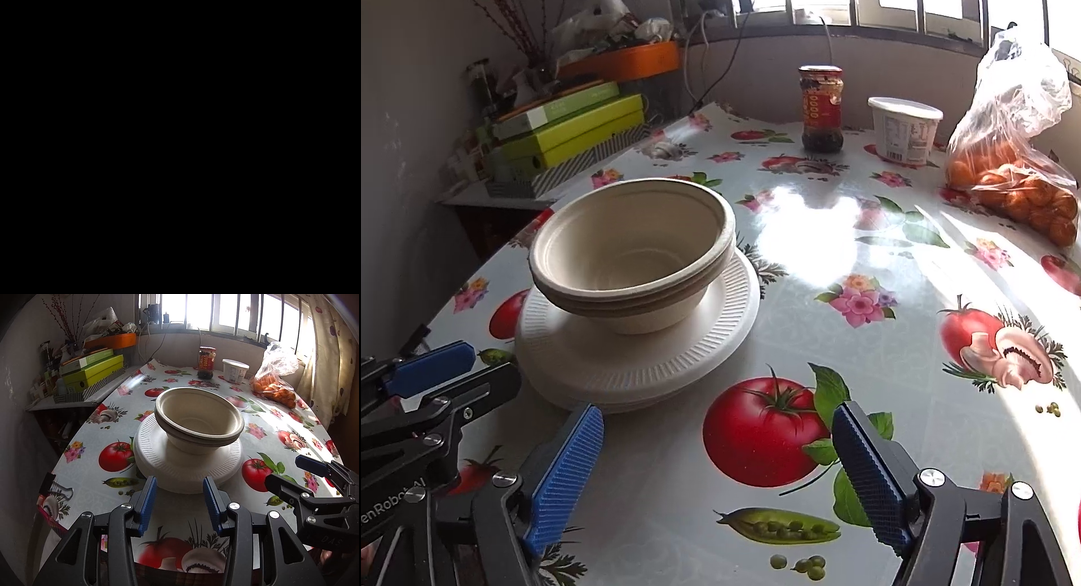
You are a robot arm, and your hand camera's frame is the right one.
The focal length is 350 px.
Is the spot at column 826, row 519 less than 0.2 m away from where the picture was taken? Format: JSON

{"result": true}

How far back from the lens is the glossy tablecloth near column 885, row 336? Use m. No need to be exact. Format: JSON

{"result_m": 0.21}

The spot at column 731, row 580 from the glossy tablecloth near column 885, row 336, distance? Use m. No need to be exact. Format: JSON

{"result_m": 0.17}

